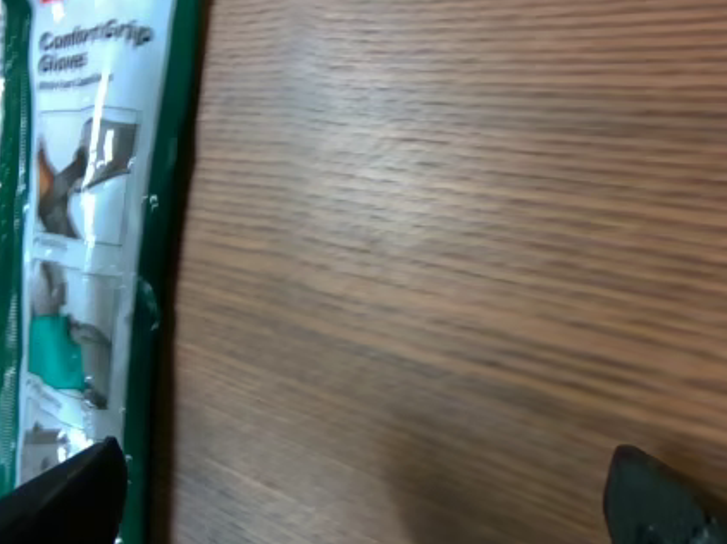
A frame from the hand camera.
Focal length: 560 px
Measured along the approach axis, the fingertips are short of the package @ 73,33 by 4 inches.
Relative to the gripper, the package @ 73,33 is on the left.
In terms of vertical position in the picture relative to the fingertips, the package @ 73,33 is further up.
